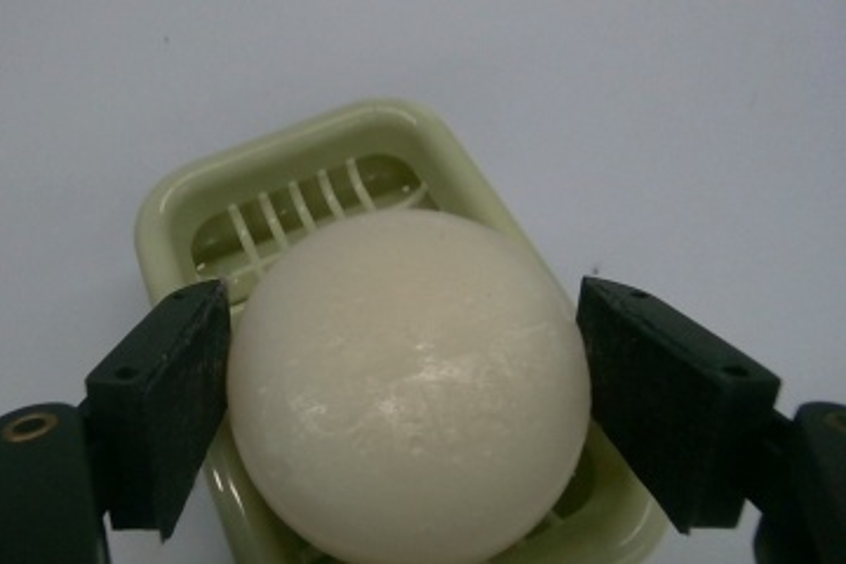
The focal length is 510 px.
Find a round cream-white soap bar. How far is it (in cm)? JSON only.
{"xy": [410, 377], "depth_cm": 7.2}
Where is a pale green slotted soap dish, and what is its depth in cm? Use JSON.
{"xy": [372, 158], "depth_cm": 14.1}
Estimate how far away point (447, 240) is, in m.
0.084
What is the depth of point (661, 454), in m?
0.075
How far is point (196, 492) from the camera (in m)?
0.126
